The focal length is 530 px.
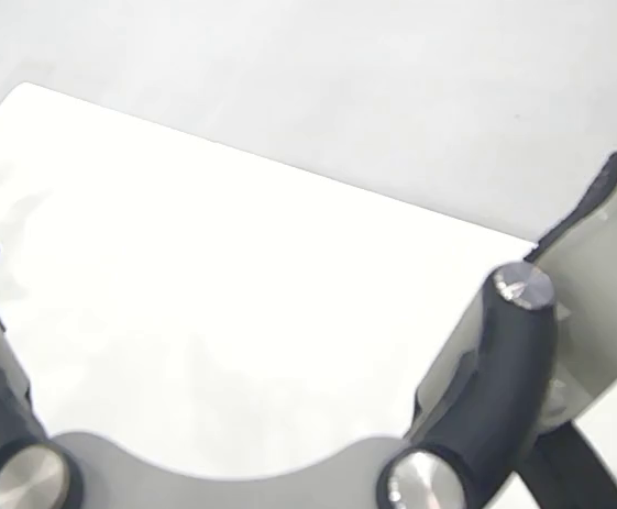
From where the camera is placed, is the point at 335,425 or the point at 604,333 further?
the point at 335,425

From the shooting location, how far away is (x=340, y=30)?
4.621 feet

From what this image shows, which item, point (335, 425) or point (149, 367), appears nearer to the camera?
point (335, 425)

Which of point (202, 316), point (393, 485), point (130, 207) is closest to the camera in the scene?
point (393, 485)

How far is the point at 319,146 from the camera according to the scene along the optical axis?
1.27 m

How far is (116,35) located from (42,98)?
4.782ft

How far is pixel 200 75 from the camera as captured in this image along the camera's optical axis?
159.2 cm

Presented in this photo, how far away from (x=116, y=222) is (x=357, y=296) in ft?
0.87

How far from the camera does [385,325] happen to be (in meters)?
0.34

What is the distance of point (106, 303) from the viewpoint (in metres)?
0.46

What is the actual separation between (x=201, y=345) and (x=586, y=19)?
111.6 cm

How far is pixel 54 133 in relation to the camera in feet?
2.06

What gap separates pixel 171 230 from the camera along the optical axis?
46.4 cm

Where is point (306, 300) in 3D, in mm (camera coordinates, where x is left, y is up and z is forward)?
(4, -30, 375)

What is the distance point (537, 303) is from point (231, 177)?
39.7 cm

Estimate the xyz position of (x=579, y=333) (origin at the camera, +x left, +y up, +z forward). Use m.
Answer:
(-0.041, -0.012, 0.087)

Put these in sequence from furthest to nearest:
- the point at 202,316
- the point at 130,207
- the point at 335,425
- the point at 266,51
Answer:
the point at 266,51
the point at 130,207
the point at 202,316
the point at 335,425

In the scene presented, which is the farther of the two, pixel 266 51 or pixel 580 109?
pixel 266 51

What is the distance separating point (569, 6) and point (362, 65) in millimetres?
495

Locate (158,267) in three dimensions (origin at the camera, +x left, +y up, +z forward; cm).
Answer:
(12.9, -1.1, 45.0)

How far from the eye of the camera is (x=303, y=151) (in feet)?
4.22

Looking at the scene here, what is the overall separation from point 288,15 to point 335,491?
5.433 feet

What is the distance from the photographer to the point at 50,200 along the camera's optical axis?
22.26 inches
